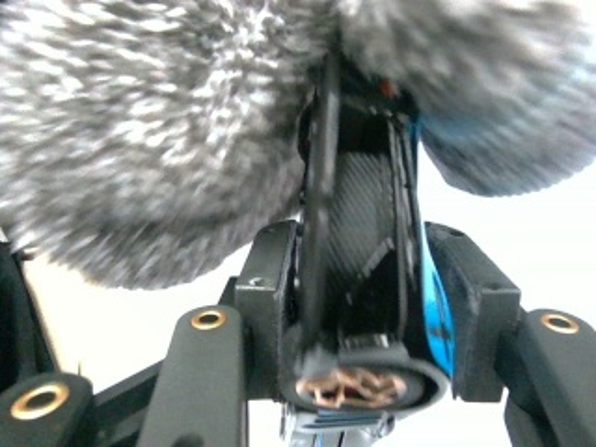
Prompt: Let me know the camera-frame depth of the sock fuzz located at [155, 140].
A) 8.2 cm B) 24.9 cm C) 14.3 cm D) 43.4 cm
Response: A) 8.2 cm

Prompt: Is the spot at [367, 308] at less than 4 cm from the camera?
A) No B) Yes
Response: A) No

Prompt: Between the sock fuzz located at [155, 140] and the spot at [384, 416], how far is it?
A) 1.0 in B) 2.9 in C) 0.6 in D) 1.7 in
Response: B) 2.9 in

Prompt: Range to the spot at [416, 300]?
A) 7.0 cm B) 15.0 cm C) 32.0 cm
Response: A) 7.0 cm

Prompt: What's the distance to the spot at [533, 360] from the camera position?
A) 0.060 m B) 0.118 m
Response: A) 0.060 m

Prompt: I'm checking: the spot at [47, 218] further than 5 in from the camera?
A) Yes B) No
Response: B) No

